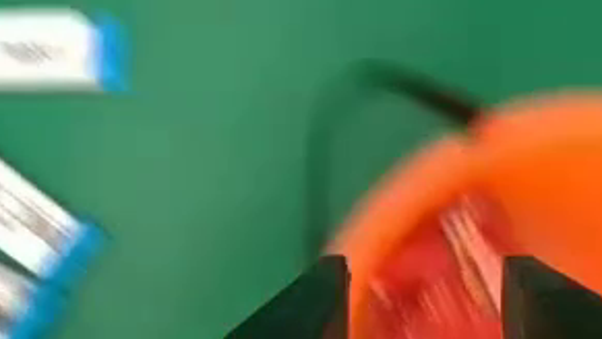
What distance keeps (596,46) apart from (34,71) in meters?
0.28

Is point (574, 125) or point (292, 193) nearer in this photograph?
point (574, 125)

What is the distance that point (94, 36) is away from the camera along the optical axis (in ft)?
1.03

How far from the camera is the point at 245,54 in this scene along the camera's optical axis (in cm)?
32.5

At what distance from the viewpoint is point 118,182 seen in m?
0.32

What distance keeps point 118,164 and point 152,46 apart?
58 mm

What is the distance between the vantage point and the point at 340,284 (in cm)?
9.4

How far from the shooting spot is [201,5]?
326mm

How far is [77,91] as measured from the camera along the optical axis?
318 mm

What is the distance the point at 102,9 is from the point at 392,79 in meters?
0.14

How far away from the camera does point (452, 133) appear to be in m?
0.33

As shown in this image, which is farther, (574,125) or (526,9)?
(526,9)

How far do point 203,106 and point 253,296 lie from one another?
93 mm

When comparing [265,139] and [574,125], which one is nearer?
[574,125]

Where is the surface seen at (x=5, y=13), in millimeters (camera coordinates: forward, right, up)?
(319, -137, 73)

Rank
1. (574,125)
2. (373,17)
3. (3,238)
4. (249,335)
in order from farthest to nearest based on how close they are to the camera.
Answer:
(373,17), (3,238), (574,125), (249,335)

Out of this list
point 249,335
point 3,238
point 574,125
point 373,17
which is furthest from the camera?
point 373,17

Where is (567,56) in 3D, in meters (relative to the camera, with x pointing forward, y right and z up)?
(0.336, 0.137, 0.058)

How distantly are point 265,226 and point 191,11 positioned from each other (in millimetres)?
109

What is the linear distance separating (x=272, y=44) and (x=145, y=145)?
0.08 meters

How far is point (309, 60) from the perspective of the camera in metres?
0.33

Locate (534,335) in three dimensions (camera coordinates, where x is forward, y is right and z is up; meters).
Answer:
(0.083, 0.030, -0.021)

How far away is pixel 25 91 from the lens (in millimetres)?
317
